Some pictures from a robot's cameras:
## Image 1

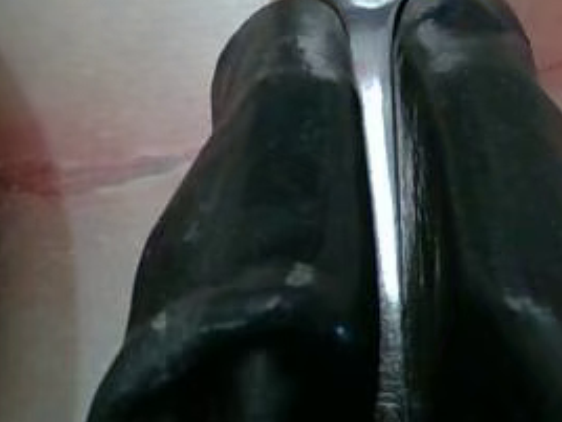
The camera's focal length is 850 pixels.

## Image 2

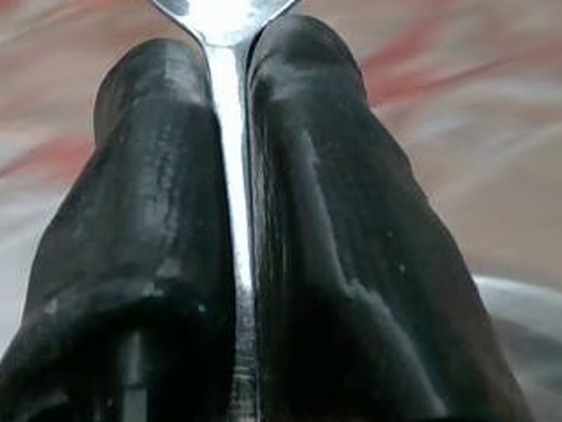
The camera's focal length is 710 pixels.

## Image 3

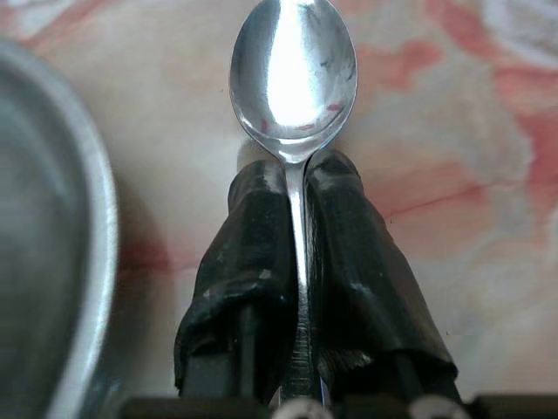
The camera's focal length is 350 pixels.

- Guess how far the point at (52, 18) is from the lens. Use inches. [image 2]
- 19.9 inches
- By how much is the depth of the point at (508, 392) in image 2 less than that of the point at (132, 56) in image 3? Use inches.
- 3.3 inches
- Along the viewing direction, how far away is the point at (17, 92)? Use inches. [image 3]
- 4.2 inches
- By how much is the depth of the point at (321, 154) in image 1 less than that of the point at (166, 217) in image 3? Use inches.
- 1.8 inches
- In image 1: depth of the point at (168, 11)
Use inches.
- 4.3 inches
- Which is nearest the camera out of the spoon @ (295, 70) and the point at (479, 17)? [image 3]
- the spoon @ (295, 70)
